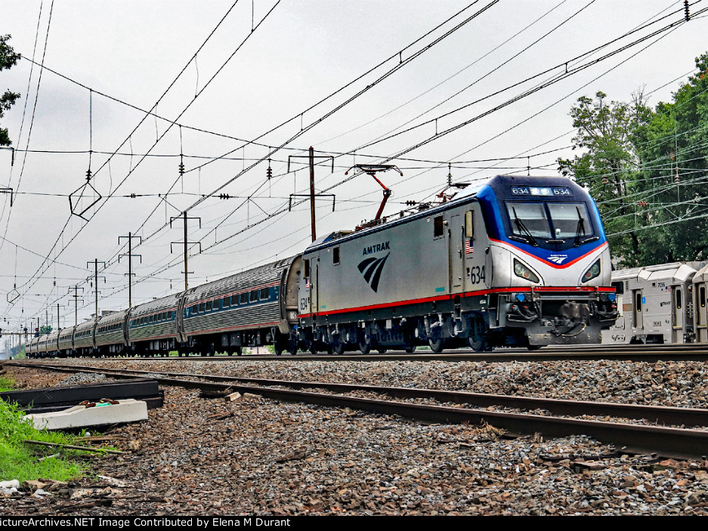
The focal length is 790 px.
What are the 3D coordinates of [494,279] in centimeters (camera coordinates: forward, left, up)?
(1584, -282, -29)

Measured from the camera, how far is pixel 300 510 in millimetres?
5416

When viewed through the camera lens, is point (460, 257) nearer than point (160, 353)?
Yes

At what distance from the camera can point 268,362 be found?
23.2 meters

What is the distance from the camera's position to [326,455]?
7555mm

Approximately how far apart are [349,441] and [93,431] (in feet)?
12.7

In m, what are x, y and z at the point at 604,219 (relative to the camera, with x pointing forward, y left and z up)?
(44.37, -14.10, 2.60)

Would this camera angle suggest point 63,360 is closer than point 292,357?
No

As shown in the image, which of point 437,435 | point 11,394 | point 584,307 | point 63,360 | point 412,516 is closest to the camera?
point 412,516

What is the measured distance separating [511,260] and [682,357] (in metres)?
4.55

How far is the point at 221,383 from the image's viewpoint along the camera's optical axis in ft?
51.6

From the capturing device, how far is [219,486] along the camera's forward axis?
661 cm

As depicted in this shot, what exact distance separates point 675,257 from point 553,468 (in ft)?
122

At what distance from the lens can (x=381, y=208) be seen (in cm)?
2424

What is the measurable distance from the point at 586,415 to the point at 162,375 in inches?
579

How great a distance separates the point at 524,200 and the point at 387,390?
6206 mm

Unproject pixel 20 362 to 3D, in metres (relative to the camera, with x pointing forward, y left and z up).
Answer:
(53.88, 22.58, -6.56)

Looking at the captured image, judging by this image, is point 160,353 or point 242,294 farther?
point 160,353

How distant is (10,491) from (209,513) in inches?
78.1

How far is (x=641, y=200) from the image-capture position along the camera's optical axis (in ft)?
138

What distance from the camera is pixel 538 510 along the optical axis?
197 inches

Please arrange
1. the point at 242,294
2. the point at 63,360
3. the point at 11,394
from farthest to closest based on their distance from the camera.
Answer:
1. the point at 63,360
2. the point at 242,294
3. the point at 11,394

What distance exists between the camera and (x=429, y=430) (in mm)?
8544
